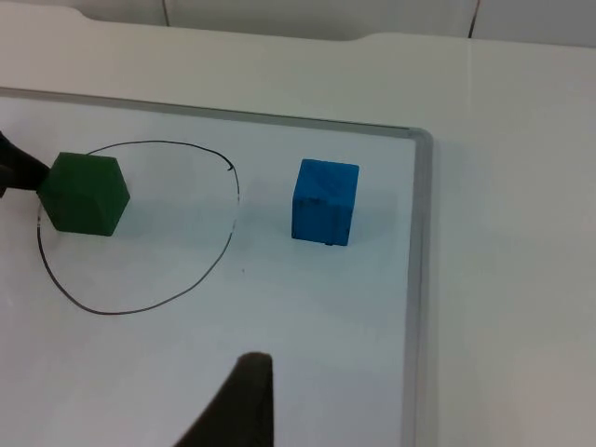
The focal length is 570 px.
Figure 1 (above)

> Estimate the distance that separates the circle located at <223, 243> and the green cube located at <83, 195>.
120 millimeters
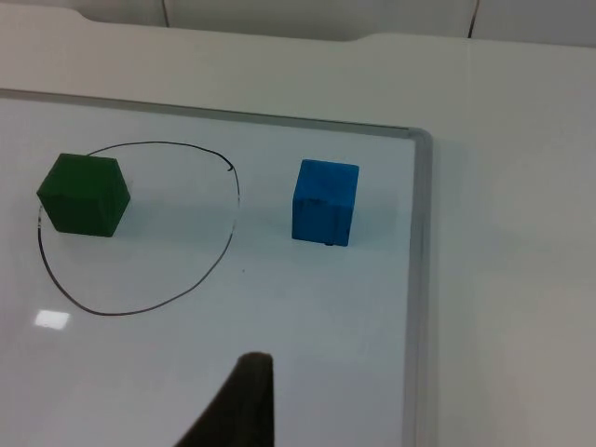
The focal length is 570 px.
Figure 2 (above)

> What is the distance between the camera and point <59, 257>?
486 millimeters
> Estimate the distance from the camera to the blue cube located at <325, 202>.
455 millimeters
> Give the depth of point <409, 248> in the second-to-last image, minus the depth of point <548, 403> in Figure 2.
90 millimeters
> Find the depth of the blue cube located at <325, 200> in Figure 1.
455 millimeters
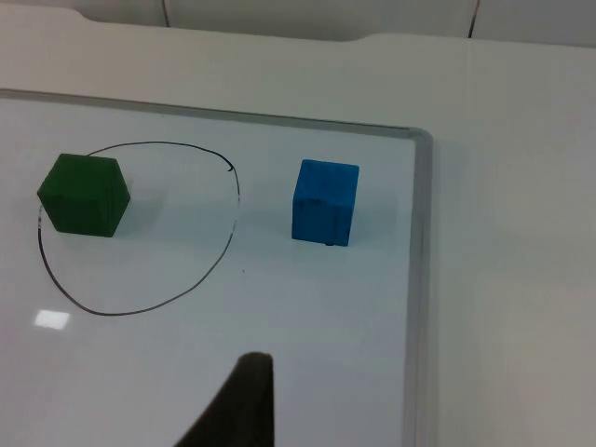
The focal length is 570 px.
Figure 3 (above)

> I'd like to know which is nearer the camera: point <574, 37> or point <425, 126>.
point <425, 126>
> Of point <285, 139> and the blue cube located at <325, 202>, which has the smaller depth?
the blue cube located at <325, 202>
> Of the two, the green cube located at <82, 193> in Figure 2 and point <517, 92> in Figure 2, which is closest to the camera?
the green cube located at <82, 193> in Figure 2
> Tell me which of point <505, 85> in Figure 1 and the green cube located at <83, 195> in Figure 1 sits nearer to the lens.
the green cube located at <83, 195> in Figure 1
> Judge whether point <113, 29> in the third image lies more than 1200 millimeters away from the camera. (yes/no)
no
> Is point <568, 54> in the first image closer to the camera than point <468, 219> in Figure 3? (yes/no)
no
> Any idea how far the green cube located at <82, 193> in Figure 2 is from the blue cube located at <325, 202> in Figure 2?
196 millimeters
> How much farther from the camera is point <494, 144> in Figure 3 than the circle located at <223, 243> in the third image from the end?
93 millimeters
